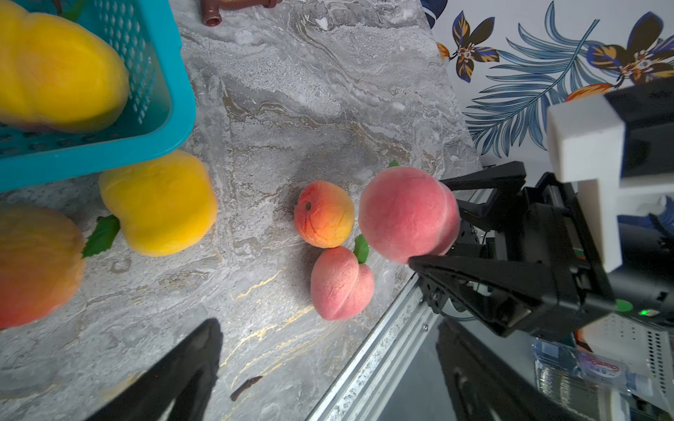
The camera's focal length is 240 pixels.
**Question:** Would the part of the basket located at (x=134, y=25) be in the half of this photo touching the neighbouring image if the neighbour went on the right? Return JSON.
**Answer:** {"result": "no"}

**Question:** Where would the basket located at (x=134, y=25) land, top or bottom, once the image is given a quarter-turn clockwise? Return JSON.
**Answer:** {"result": "top"}

